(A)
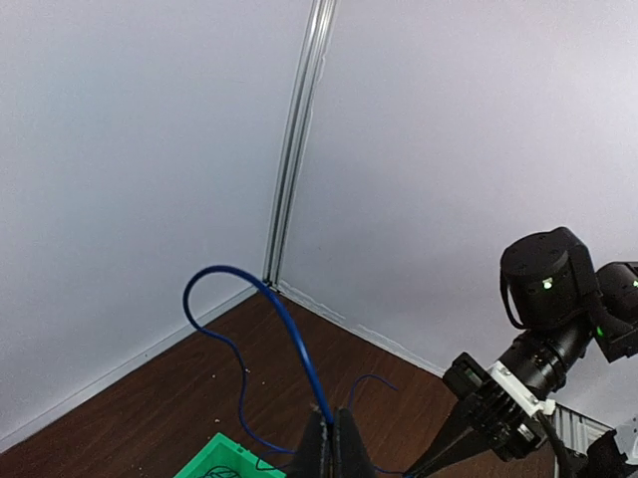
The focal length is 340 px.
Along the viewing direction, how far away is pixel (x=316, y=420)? about 3.2 inches
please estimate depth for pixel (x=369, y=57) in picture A about 21.3 inches
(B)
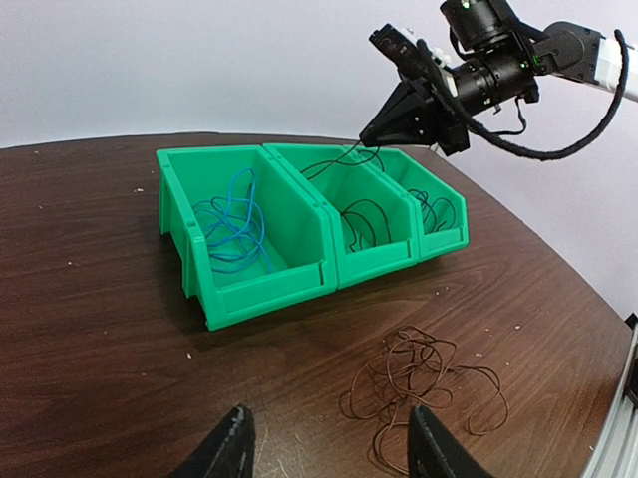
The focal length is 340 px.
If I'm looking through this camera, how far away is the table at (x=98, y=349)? about 8.0 inches
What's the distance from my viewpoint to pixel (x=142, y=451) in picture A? about 13.7 inches
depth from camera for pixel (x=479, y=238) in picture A about 21.6 inches
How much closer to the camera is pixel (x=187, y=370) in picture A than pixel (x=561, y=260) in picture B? 4.2 inches
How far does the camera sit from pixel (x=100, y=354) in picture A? about 16.7 inches
